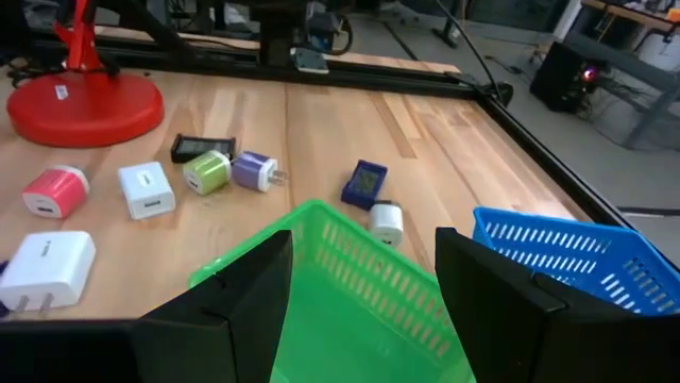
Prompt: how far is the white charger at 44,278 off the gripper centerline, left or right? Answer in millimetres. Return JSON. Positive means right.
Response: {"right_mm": -194}

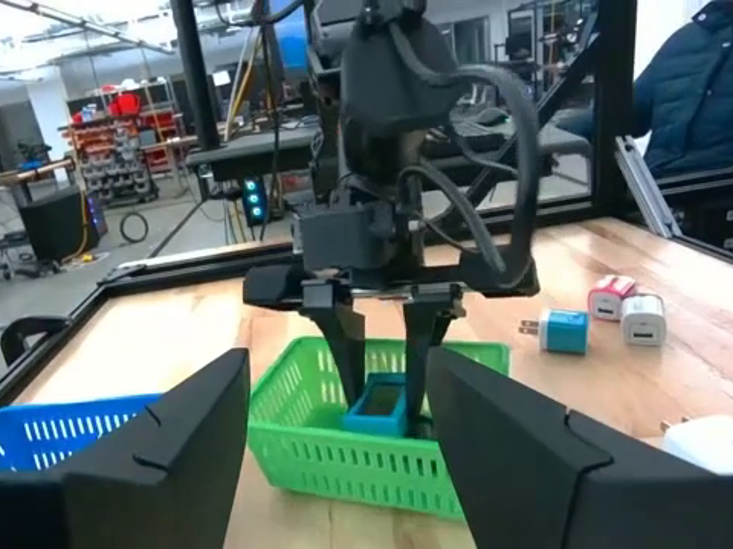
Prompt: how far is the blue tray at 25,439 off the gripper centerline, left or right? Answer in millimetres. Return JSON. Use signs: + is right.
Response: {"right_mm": -203}

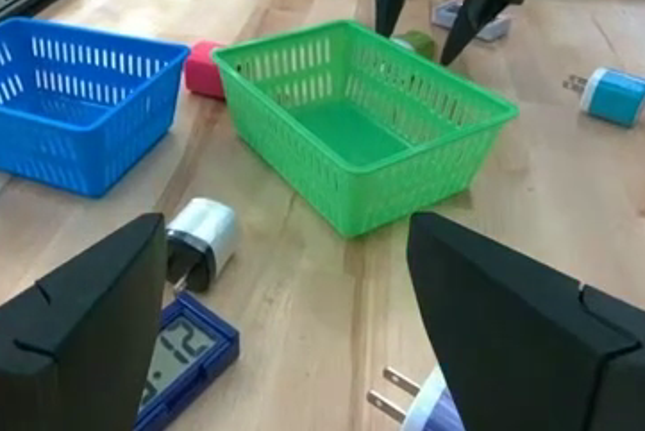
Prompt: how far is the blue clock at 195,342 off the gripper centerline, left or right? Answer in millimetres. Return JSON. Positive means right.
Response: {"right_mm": -28}

